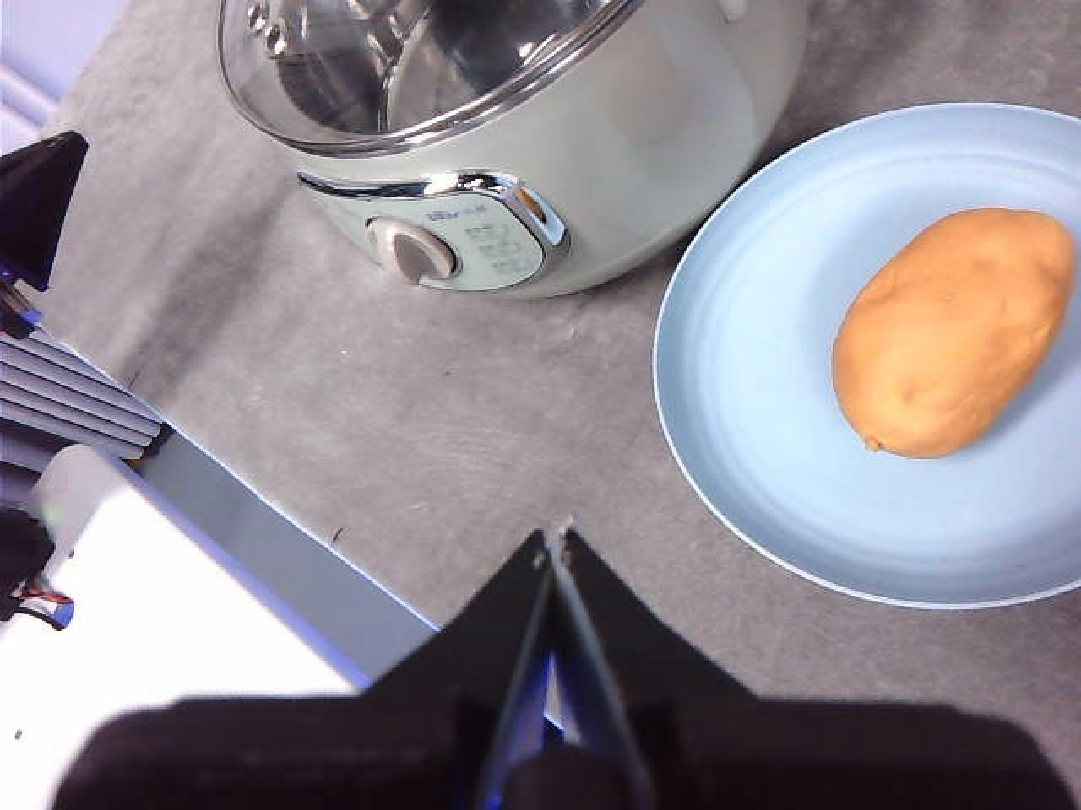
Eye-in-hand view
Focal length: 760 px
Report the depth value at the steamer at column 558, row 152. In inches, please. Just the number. 11
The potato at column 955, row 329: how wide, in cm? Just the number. 6
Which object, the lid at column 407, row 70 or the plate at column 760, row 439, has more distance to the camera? lid
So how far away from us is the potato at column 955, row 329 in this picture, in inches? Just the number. 10
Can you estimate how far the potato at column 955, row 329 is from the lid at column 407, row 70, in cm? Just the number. 31
